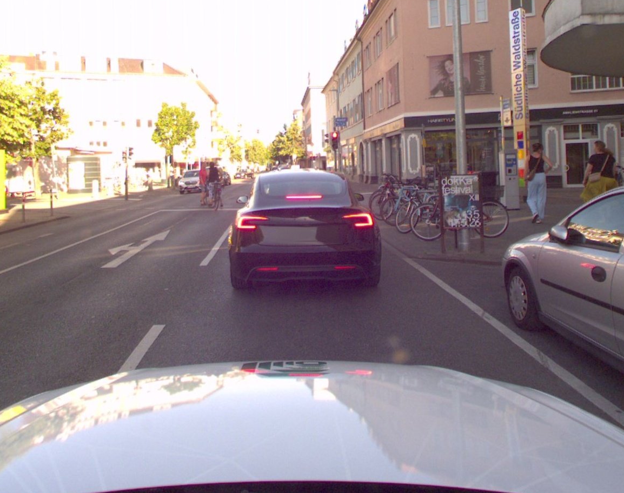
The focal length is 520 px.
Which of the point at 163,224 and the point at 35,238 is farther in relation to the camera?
the point at 163,224

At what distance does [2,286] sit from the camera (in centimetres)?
701

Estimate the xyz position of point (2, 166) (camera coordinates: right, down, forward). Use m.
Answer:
(-11.98, -3.01, 19.21)

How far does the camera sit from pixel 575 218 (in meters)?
4.14

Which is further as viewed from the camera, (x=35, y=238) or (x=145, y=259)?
(x=35, y=238)

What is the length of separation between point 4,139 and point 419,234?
58.7ft

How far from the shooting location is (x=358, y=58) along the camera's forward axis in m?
40.6

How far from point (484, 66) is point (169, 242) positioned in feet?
67.6

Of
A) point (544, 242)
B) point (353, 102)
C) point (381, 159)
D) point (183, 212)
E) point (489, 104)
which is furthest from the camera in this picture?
point (353, 102)

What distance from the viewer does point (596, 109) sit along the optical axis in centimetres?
2439

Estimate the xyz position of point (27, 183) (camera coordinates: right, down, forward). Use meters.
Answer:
(-19.07, -4.14, 33.56)

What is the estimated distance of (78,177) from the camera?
3537 cm

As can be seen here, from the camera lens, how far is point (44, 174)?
39.2m

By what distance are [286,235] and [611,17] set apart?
273 inches

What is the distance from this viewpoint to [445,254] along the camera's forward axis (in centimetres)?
859

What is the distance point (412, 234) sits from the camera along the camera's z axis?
11.1 m

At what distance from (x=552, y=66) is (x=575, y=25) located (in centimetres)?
430

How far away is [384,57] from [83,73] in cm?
5982

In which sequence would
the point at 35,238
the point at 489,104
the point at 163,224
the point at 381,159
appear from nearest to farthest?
the point at 35,238 < the point at 163,224 < the point at 489,104 < the point at 381,159

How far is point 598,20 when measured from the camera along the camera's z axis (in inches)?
337

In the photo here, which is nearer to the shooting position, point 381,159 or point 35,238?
point 35,238

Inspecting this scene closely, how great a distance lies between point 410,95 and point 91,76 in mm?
63876

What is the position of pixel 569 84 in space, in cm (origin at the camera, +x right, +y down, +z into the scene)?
(1201, -759, 2462)
